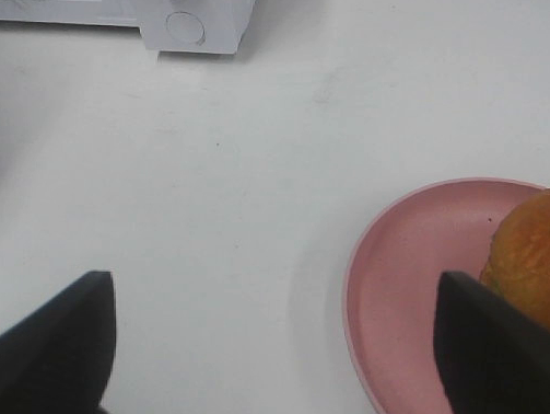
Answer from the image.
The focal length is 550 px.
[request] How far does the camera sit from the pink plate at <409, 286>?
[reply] That's 37.0 cm.
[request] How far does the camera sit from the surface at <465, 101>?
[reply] That's 47.6 cm.
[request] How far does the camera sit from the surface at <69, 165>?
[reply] That's 46.2 cm.
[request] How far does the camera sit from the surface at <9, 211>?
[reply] That's 43.9 cm.
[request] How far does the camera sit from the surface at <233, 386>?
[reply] That's 34.7 cm.
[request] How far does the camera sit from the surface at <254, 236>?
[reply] That's 40.9 cm.
